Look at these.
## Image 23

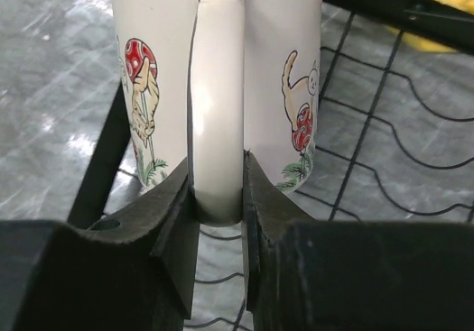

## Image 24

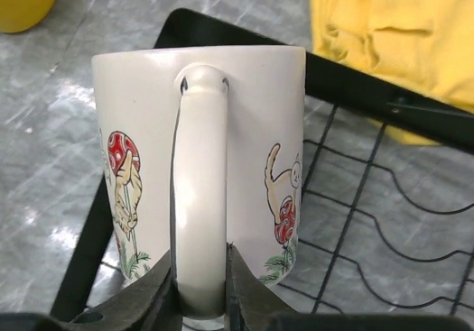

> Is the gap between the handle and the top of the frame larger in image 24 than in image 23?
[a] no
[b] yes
[b]
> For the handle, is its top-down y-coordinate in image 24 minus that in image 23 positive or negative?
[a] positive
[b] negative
[a]
